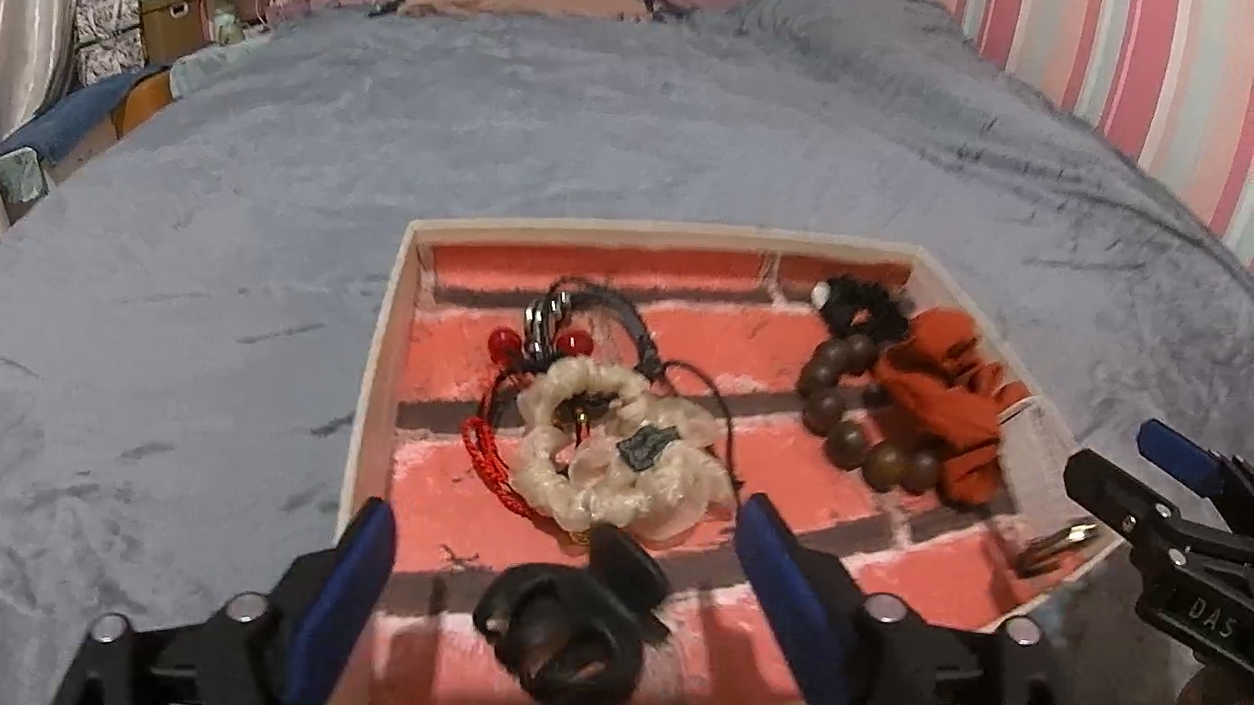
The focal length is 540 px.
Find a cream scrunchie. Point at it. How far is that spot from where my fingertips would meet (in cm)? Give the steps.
Where the fingertips would meet: at (562, 494), depth ≈ 13.1 cm
Cream scrunchie: at (655, 503), depth ≈ 16.1 cm
Ahead = object depth − fingertip depth = 16.1 − 13.1 = 3.0 cm
Right of the fingertips ≈ 2.9 cm
Down from the fingertips ≈ 1.2 cm
Straight-line distance = √(ahead² + right² + down²) = √(3.0² + 2.9² + 1.2²) = 4.3 cm
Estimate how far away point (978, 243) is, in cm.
40.1
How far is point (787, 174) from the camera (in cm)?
45.4
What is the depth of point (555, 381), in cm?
18.8
